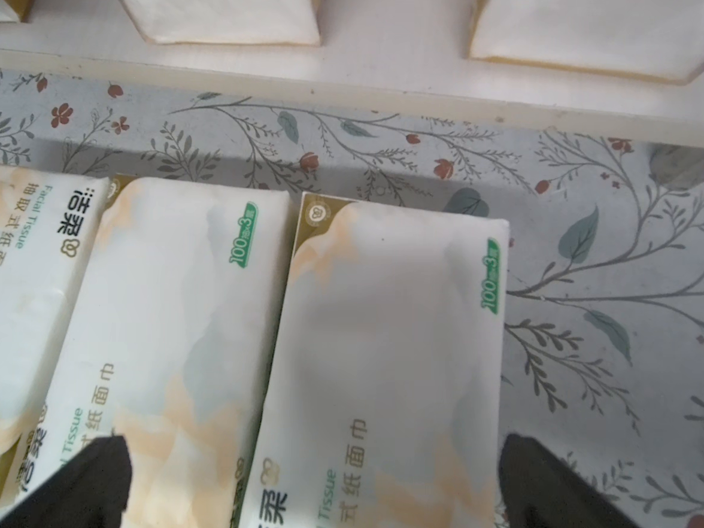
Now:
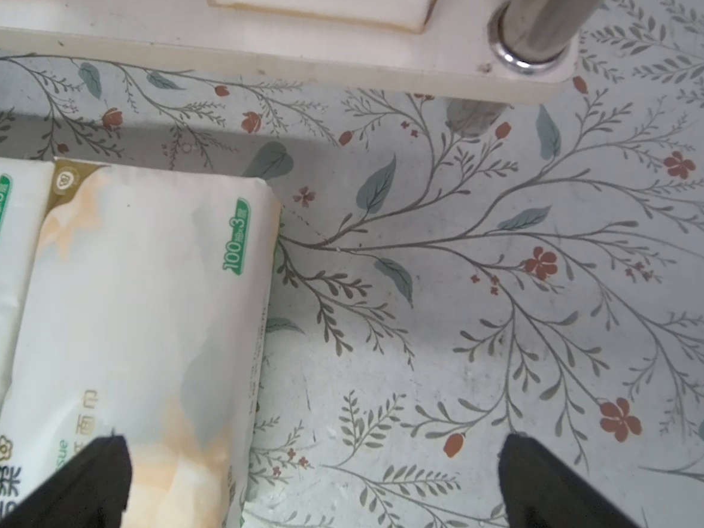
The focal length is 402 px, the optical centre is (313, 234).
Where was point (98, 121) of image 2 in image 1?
[296, 164]
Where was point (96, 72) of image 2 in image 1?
[293, 120]
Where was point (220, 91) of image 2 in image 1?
[411, 139]
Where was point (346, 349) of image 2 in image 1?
[560, 406]
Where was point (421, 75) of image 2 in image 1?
[681, 124]
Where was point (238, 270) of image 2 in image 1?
[495, 310]
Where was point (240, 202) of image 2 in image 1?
[490, 242]
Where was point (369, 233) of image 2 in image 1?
[575, 283]
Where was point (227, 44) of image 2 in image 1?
[479, 93]
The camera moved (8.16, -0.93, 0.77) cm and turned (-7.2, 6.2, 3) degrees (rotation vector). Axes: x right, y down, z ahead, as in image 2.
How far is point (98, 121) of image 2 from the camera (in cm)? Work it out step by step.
In image 1: (296, 164)
Lens distortion: small, but non-square pixels can throw off triangulation
Estimated depth ≈ 22.6 cm
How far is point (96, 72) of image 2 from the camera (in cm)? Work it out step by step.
In image 1: (293, 120)
Lens distortion: small, but non-square pixels can throw off triangulation
Estimated depth ≈ 23.1 cm
